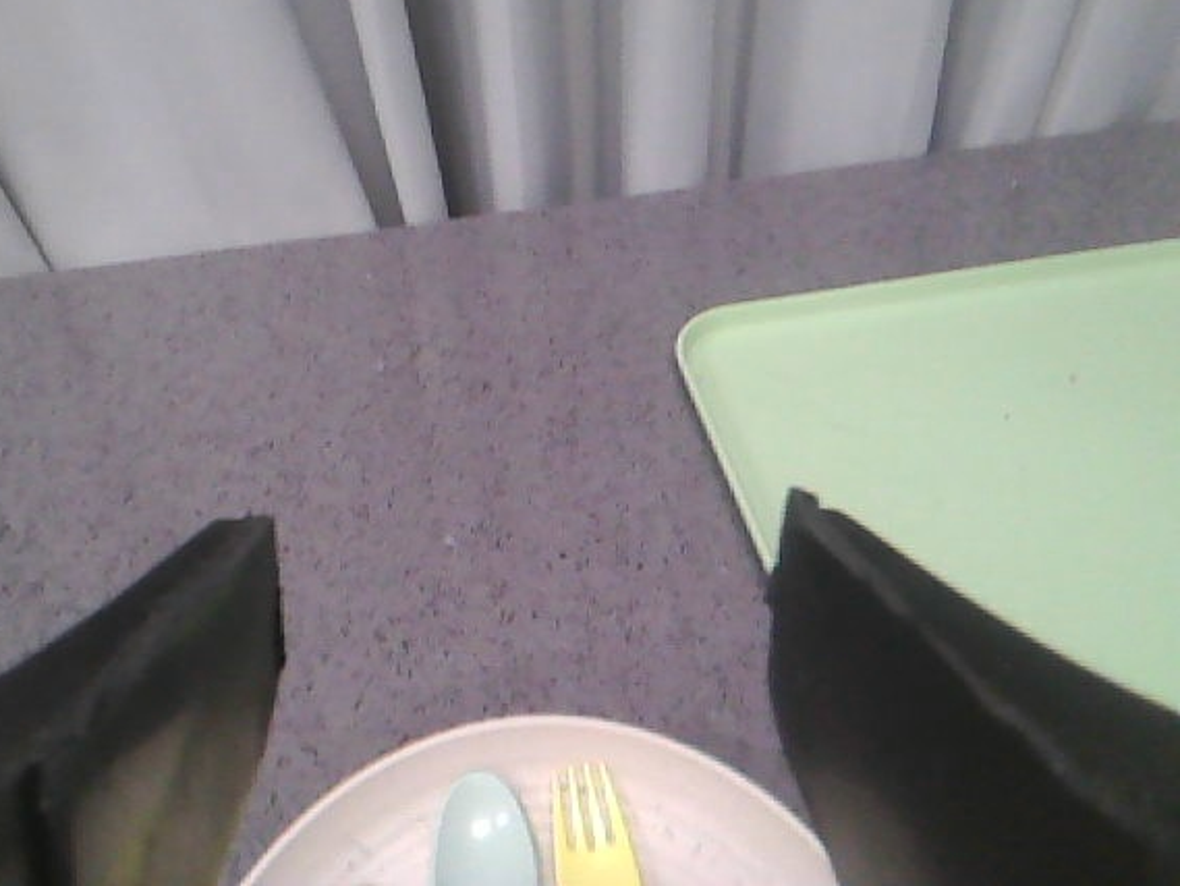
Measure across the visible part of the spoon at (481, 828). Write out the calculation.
Actual size ≈ 3.0 cm
Endpoints: (438, 828), (529, 828)
Apparent size = 529 − 438 = 91 px
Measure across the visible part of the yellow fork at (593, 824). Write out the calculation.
Actual size ≈ 2.3 cm
Endpoints: (555, 826), (625, 824)
Apparent size = √((625 − 555)² + (826 − 824)²) = 70 px
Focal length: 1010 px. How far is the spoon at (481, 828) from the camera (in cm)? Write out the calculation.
Depth = focal length × actual size / apparent size = 1010 × 3.0 / 91 = 33.3 cm
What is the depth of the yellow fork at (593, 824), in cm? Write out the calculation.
Depth = focal length × actual size / apparent size = 1010 × 2.3 / 70 = 33.2 cm
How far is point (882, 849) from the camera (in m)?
0.088
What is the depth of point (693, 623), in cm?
38.7
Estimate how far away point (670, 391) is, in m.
0.485
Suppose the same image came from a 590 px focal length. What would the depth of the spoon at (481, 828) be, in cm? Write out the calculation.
Depth = focal length × actual size / apparent size = 590 × 3.0 / 91 = 19.5 cm
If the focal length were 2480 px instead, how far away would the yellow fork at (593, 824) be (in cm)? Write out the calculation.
Depth = focal length × actual size / apparent size = 2480 × 2.3 / 70 = 81.5 cm
